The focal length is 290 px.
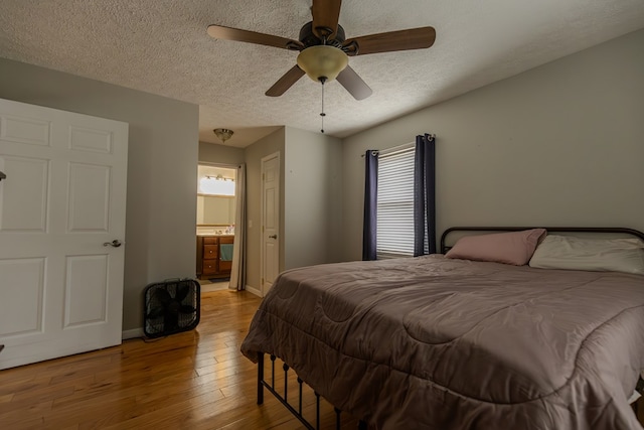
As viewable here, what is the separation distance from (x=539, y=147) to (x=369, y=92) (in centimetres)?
157

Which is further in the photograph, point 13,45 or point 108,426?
point 13,45

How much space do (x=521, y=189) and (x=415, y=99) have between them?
1428 millimetres

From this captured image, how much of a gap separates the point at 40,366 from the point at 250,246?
294 centimetres

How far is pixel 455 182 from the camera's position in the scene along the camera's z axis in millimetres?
3100

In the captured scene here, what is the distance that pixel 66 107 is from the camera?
2.68 m

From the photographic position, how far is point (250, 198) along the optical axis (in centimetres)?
502

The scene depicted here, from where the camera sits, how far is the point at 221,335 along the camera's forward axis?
9.57 feet

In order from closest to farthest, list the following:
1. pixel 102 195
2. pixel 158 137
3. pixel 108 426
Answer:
pixel 108 426 < pixel 102 195 < pixel 158 137

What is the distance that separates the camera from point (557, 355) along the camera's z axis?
692 millimetres

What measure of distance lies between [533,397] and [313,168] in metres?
3.88

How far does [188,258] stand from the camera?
10.7ft

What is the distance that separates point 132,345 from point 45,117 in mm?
2123

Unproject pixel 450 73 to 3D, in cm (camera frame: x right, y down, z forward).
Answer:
(117, -129, 261)

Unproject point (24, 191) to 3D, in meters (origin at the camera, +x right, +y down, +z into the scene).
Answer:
(-2.40, -0.19, 2.31)

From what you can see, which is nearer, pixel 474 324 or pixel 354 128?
pixel 474 324

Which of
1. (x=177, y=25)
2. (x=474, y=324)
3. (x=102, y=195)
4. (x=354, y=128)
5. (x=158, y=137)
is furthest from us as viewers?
(x=354, y=128)

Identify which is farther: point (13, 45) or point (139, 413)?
point (13, 45)

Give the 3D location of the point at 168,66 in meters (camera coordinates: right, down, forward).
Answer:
(-1.36, -1.31, 2.54)

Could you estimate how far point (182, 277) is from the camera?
322cm

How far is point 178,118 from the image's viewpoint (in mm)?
3229

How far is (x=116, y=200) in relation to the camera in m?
2.68

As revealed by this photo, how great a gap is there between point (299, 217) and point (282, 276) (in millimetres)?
2324
